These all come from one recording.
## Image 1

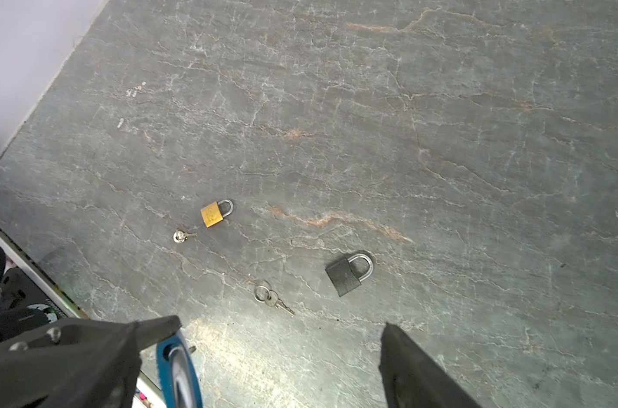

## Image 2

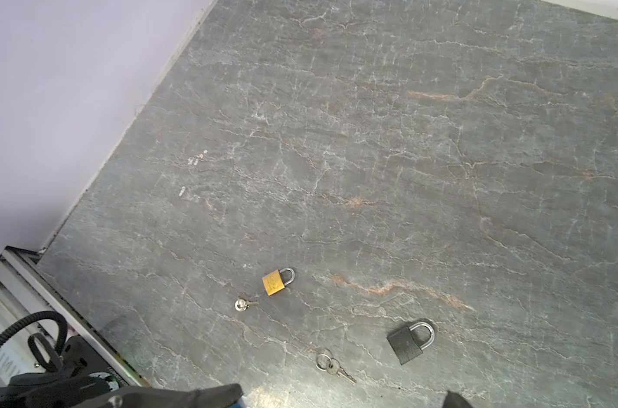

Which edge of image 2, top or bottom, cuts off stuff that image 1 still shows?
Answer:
bottom
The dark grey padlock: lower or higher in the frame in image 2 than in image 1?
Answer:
lower
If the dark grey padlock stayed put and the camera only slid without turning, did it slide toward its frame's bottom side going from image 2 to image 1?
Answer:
yes
